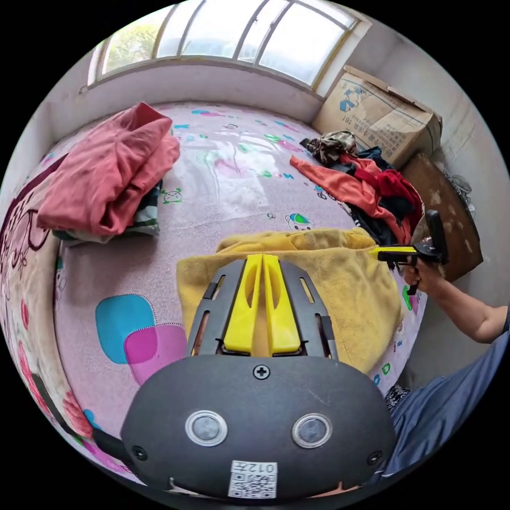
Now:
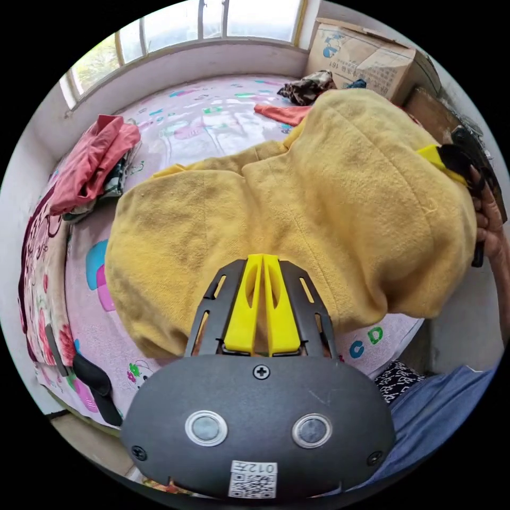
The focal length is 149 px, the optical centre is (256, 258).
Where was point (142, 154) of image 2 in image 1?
[175, 178]
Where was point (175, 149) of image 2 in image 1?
[222, 188]
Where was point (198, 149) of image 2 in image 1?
[251, 197]
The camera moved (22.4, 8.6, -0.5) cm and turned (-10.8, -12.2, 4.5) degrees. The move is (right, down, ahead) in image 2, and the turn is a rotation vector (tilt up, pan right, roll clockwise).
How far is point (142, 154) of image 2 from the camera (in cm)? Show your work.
Same point in image 1: (175, 178)
Lens distortion: too large to triangulate
Depth ~ 35.5 cm
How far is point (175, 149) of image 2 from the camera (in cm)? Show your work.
Same point in image 1: (222, 188)
Lens distortion: too large to triangulate
Depth ~ 36.1 cm
